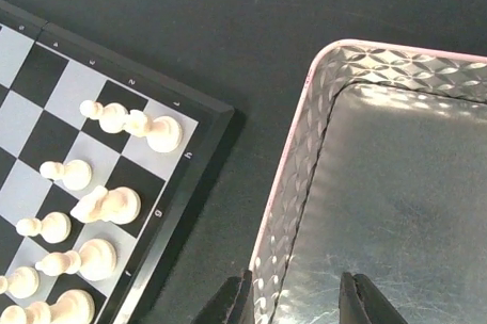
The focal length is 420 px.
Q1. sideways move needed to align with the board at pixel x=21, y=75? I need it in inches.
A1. Left 6.4 inches.

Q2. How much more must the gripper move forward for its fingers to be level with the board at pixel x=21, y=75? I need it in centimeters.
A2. 16.7 centimeters.

